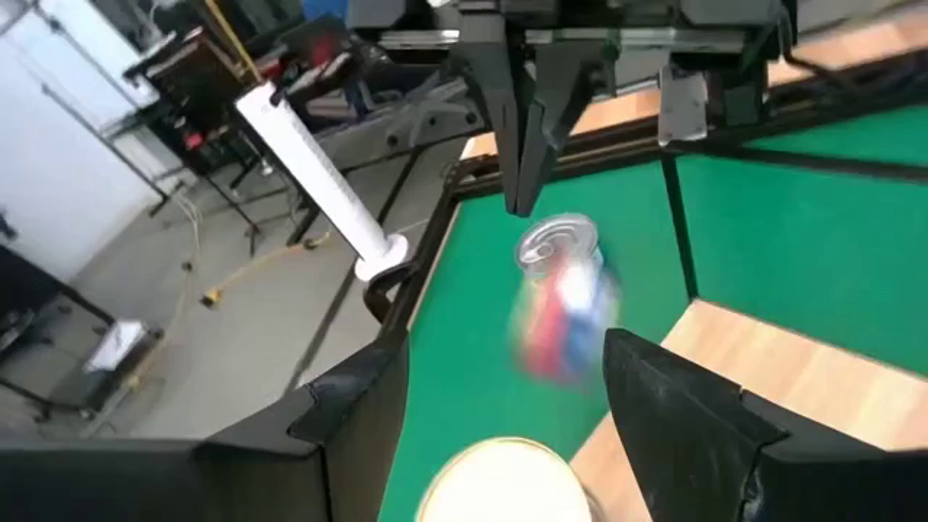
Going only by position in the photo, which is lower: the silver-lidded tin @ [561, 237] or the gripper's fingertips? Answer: The gripper's fingertips.
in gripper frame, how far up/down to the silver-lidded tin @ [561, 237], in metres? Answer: 0.079 m down.
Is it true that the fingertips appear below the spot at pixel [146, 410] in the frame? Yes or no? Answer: No.
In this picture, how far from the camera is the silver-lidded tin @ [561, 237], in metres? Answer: 0.471 m.
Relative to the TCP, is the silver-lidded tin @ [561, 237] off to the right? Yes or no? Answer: Yes.
